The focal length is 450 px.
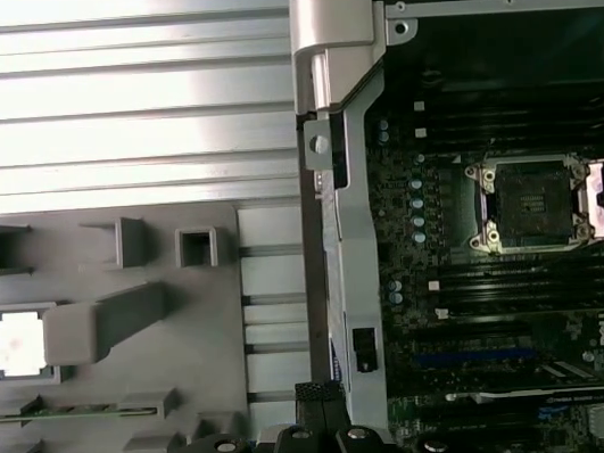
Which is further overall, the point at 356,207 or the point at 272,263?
the point at 272,263

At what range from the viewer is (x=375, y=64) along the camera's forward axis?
21.0 centimetres

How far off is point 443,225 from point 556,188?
93 millimetres

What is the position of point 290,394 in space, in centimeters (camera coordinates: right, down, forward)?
(-0.9, 13.7, 36.8)

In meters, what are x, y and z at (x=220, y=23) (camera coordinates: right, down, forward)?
(-0.069, -0.171, 0.377)

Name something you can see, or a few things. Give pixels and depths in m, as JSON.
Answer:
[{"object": "cpu", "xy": [19, 345], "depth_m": 0.348}, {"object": "motherboard", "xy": [443, 288], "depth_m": 0.349}, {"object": "socket", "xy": [528, 203], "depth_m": 0.352}]

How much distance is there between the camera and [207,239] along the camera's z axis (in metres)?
0.36

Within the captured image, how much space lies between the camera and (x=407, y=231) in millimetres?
352

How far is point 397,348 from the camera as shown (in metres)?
0.35

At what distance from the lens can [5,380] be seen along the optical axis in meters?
0.35

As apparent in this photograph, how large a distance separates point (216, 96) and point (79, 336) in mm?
227

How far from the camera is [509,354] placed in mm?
343

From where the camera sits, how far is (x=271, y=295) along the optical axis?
1.219 ft

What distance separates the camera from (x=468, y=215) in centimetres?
35.3

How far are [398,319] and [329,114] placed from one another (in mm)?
192

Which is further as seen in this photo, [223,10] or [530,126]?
[223,10]

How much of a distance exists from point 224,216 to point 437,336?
192mm

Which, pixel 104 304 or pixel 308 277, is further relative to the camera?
pixel 308 277
